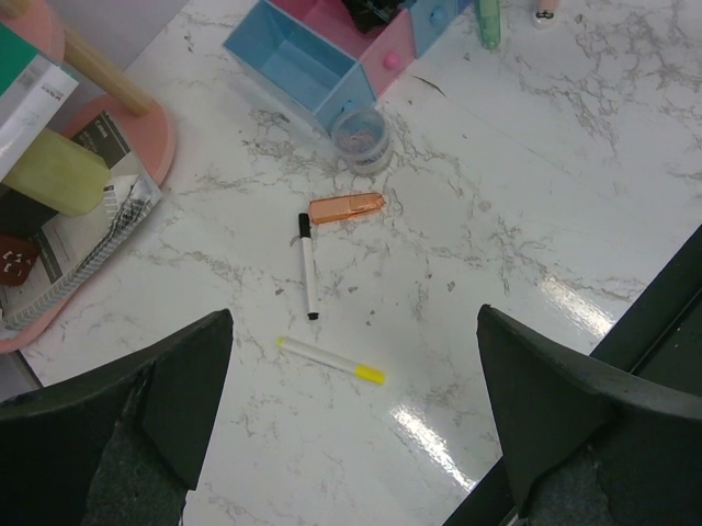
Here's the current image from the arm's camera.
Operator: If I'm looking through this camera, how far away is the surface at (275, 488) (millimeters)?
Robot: 437 millimeters
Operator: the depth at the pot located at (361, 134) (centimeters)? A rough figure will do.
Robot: 47 centimeters
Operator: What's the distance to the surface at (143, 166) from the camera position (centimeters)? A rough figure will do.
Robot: 53 centimeters
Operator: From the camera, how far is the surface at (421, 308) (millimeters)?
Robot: 446 millimeters
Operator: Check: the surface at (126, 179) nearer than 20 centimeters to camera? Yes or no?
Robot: No
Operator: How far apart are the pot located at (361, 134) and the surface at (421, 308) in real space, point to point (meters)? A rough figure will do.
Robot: 0.20 meters
